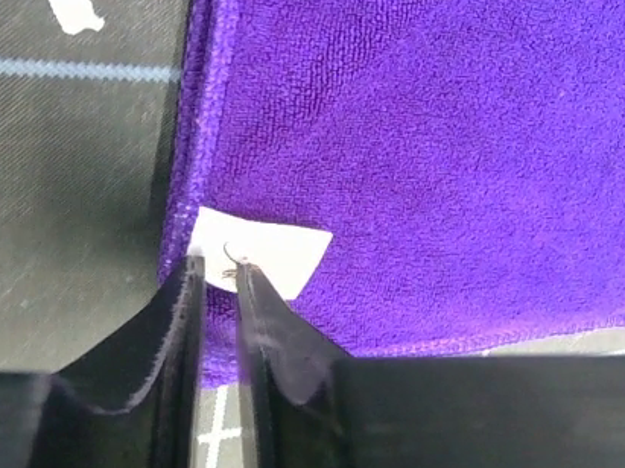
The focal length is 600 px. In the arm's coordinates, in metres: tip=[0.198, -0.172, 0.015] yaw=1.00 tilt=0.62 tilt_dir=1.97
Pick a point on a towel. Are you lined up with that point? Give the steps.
Towel: at (450, 53)
Where the gripper would land if lowered vertically: (212, 268)
Offset right in the picture ≈ 0.065 m
Offset up in the picture ≈ 0.051 m
Picture right, in the arm's axes = (cos(yaw), sin(yaw)) = (cos(1.00), sin(1.00)) = (0.540, 0.841)
Picture up, in the arm's axes = (-sin(yaw), cos(yaw)) = (-0.841, 0.540)
Move = offset right * picture right + offset up * picture up = 0.065 * (0.540, 0.841) + 0.051 * (-0.841, 0.540) = (-0.008, 0.082) m
New position = tip + move = (0.198, -0.172) + (-0.008, 0.082) = (0.190, -0.090) m
Distance to move = sqrt((-0.008)^2 + 0.082^2) = 0.082 m
Lined up (within 0.02 m)? 0.082 >= 0.02, so no
